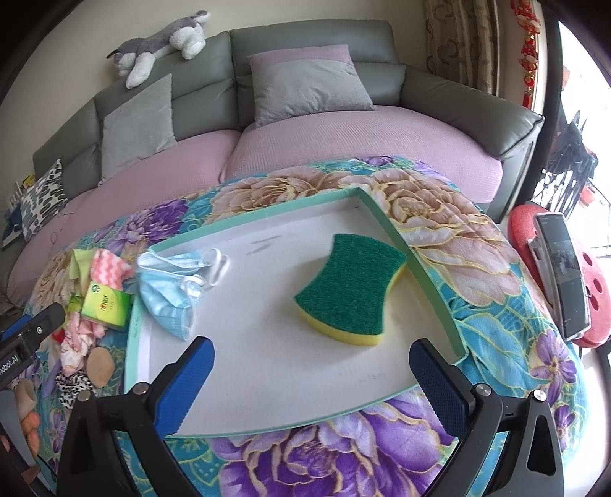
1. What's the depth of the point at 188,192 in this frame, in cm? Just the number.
44.7
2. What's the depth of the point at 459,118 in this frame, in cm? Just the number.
54.5
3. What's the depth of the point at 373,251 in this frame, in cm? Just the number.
21.0
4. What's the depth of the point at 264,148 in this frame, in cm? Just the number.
50.0
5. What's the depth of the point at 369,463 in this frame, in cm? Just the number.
12.5
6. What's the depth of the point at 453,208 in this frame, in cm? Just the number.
27.0
